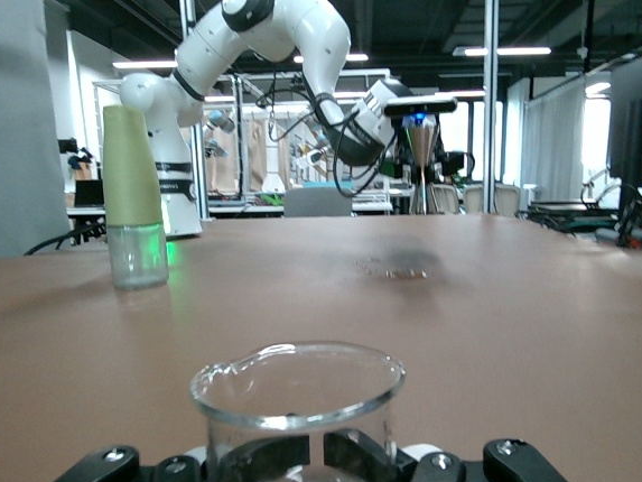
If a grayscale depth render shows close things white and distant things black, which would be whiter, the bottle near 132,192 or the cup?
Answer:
The cup.
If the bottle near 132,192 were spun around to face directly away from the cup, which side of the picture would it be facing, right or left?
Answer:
Left.
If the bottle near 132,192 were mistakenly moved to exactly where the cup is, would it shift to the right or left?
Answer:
Right.
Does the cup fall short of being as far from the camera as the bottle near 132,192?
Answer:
Yes.
